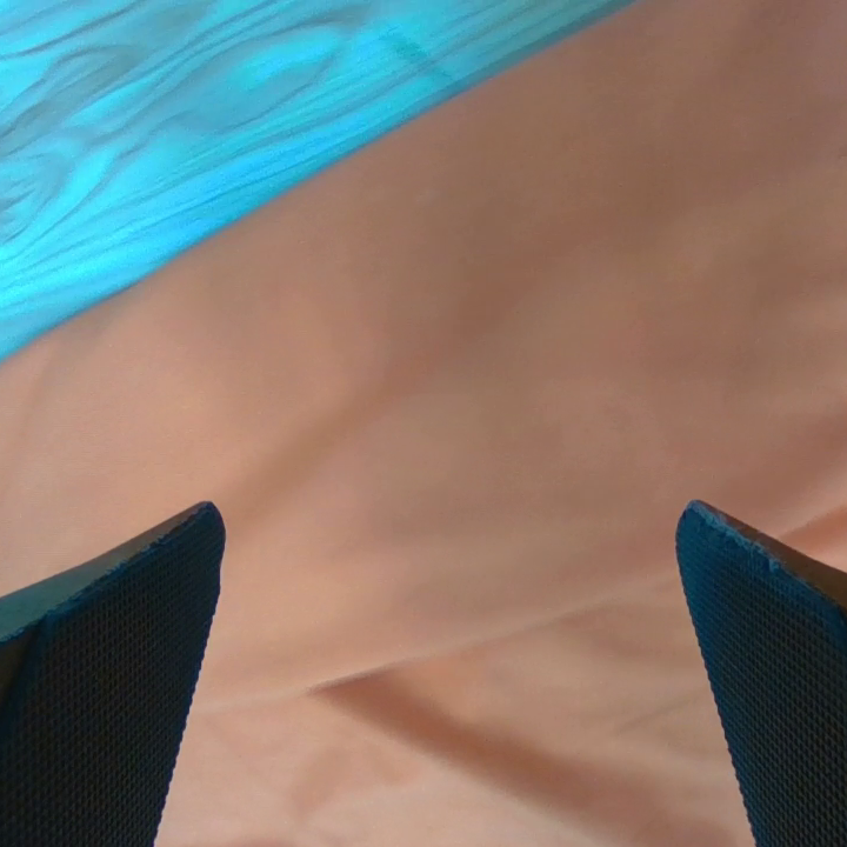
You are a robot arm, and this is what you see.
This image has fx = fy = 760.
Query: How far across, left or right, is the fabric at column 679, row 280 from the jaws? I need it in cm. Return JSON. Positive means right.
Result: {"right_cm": 4.9}
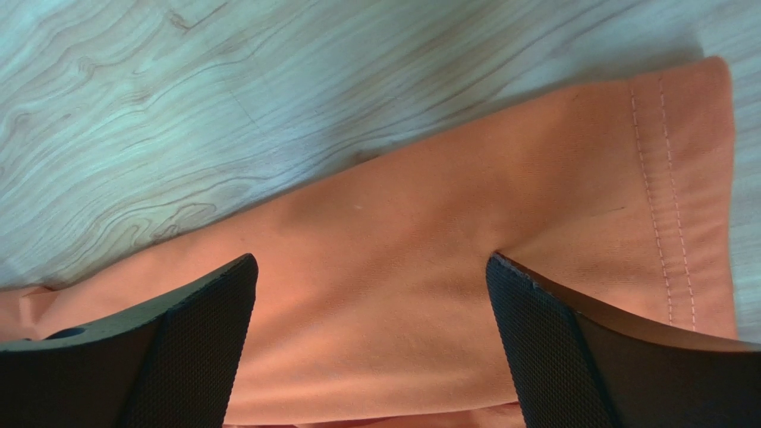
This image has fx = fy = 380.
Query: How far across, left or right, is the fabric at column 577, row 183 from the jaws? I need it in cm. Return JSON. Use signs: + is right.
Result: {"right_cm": 6.6}
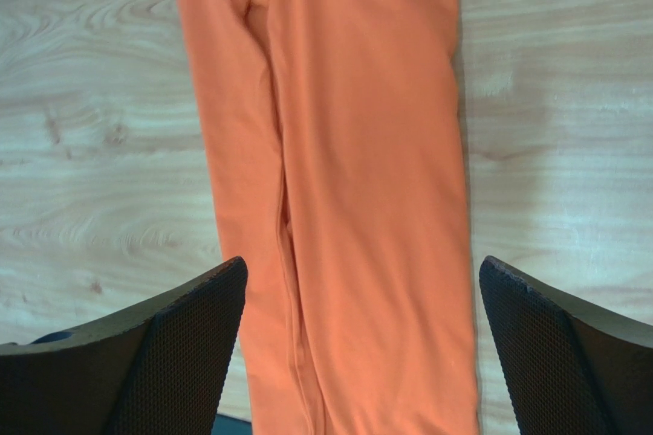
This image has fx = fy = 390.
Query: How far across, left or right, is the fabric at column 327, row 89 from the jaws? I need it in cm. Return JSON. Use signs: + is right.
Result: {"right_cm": -2.8}
